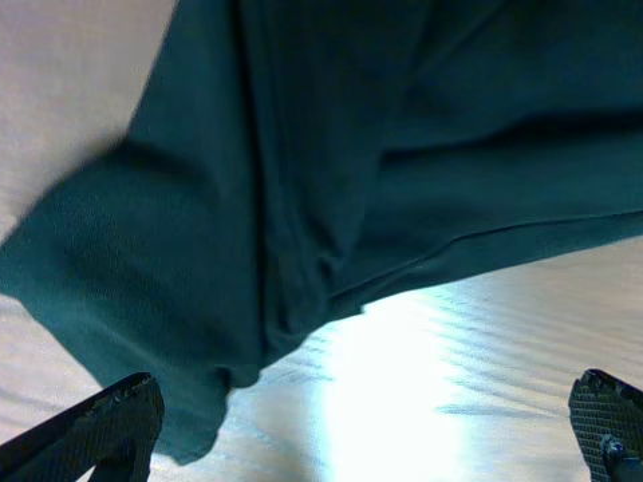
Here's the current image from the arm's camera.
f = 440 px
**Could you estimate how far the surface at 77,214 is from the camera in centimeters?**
Approx. 20.7 cm

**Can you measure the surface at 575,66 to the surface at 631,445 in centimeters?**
Approx. 14.0 cm

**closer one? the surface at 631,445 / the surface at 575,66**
The surface at 631,445

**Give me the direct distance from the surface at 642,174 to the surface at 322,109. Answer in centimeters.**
Approx. 13.5 cm

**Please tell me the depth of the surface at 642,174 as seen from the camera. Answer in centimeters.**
Approx. 16.7 cm

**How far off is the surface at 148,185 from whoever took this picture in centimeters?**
Approx. 19.7 cm

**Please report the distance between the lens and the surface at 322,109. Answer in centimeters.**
Approx. 17.6 cm

